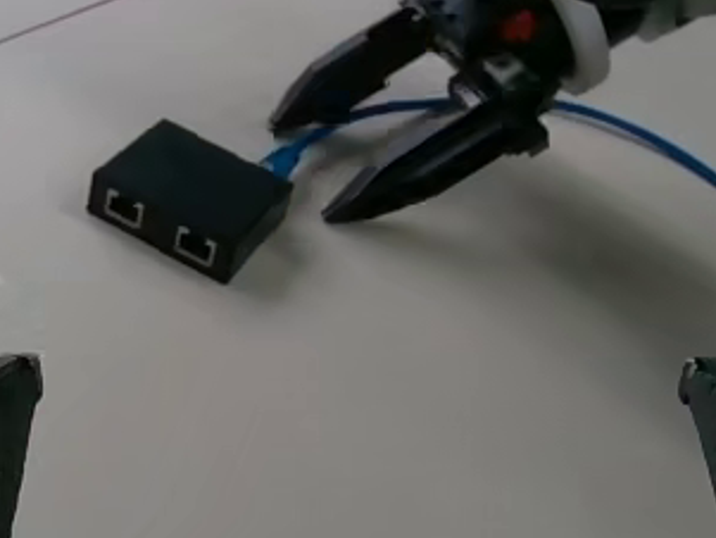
| the small black box located at (196, 201) distance from viewpoint (cm) | 31.3 |
| the small black box located at (196, 201)_width (cm) | 5.8 |
